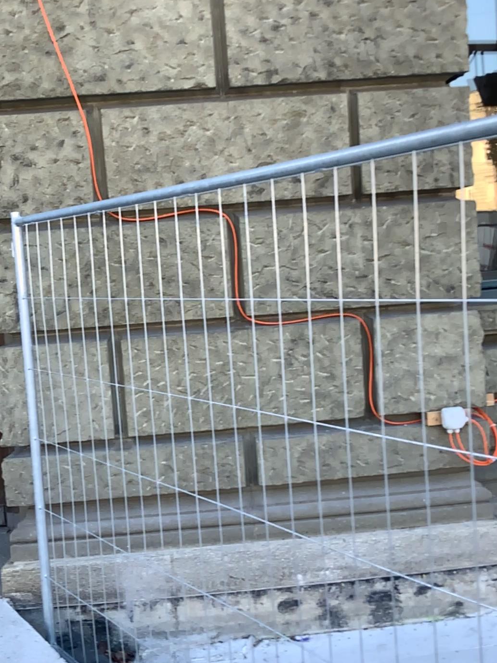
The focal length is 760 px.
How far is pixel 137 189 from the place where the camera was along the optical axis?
3.33 metres

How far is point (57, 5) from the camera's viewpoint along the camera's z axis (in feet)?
10.7

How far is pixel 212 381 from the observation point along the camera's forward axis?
3.40 m

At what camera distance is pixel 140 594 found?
11.2 feet

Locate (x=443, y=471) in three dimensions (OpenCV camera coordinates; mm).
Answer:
(922, 659, 3649)

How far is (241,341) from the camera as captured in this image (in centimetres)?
337

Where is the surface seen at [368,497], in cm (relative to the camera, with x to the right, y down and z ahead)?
(55, 76, 357)

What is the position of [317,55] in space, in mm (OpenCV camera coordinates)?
(306, -1219, 3354)

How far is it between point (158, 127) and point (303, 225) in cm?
158

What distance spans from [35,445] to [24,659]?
0.85 m

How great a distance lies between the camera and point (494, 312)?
3917mm

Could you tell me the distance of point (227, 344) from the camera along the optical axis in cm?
336

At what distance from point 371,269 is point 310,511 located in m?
1.90

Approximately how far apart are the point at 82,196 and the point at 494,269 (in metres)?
2.26

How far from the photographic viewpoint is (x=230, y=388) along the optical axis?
11.1ft

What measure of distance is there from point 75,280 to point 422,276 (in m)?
1.52

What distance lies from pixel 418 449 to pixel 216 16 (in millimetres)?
2151

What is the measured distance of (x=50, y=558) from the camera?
350 centimetres
